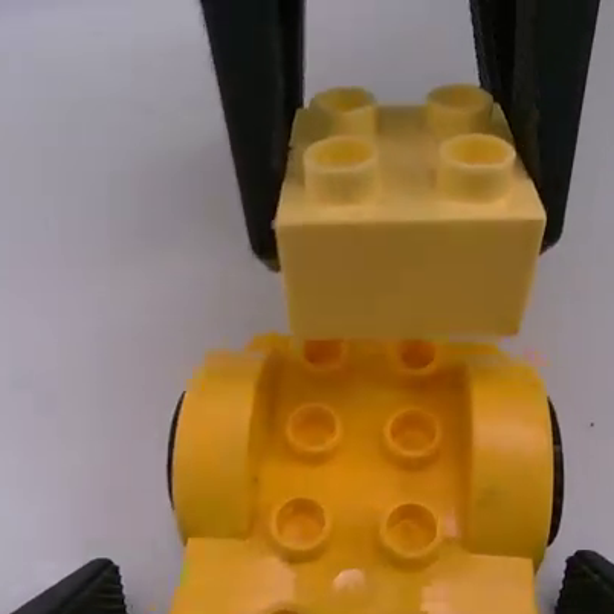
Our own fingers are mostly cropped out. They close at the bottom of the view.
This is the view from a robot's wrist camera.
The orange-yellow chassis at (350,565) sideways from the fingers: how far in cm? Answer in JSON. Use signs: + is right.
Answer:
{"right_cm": 0.1}
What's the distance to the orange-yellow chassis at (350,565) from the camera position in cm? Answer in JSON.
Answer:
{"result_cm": 8.6}
